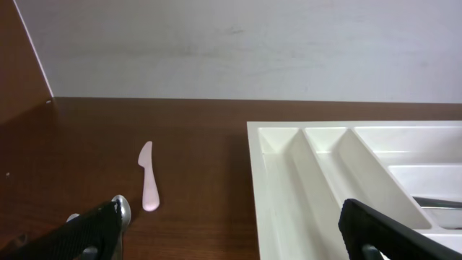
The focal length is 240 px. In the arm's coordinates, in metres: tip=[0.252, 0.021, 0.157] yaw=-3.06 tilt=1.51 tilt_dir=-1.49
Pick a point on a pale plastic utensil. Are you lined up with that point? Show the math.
Pale plastic utensil: pixel (151, 202)
Going straight down, the gripper lands: below the image
Gap right in the image ~ -0.105 m
Gap up in the image ~ 0.153 m
Image right, in the arm's axes = (cos(yaw), sin(yaw)) = (cos(-3.06), sin(-3.06)) = (-0.997, -0.082)
Image up, in the arm's axes = (-sin(yaw), cos(yaw)) = (0.082, -0.997)
Move = gap right * image right + gap up * image up = -0.105 * (-0.997, -0.082) + 0.153 * (0.082, -0.997) = (0.117, -0.144) m
Target = tip + move = (0.252, 0.021) + (0.117, -0.144) = (0.369, -0.123) m
Length of the move = sqrt(0.117**2 + (-0.144)**2) = 0.186 m
Lined up (within 0.02 m)? 0.186 >= 0.02, so no
